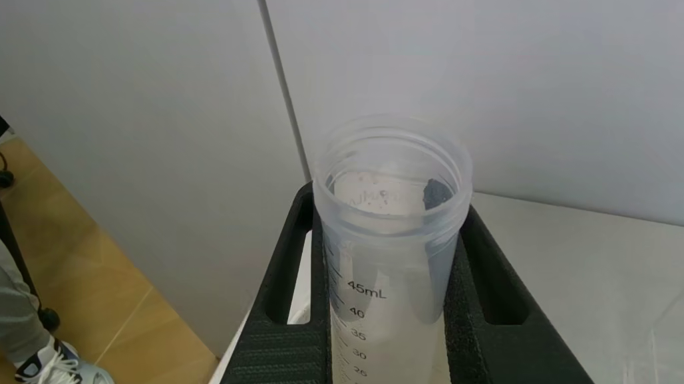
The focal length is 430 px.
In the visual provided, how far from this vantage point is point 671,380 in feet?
0.588

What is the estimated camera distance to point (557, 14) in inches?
7.99

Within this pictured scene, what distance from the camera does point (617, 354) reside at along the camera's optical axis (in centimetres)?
21.3

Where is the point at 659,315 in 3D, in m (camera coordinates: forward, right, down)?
(0.222, 0.167, 0.065)

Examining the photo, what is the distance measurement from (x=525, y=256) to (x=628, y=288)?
0.056 metres

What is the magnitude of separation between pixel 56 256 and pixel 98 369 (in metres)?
0.530

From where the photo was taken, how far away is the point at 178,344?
108.8 centimetres

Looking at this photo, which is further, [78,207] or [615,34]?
[78,207]

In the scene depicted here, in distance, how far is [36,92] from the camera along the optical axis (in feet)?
1.514

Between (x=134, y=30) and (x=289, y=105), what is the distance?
0.434 ft

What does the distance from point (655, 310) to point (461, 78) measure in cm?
16.3

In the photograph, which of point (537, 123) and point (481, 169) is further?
point (481, 169)

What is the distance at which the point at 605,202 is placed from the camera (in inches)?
10.65

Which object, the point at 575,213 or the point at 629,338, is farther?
the point at 575,213

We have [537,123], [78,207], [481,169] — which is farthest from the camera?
[78,207]

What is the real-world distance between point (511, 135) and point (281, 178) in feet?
0.674

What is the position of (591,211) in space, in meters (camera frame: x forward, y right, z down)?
(0.277, 0.162, 0.013)

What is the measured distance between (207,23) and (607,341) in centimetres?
30.6

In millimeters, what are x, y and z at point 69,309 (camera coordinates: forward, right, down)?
(1219, -786, 341)

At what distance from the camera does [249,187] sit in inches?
16.78

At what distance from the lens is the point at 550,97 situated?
0.235 meters

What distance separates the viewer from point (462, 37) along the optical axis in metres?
0.228

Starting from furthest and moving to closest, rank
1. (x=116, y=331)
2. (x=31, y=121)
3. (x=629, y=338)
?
(x=116, y=331), (x=31, y=121), (x=629, y=338)
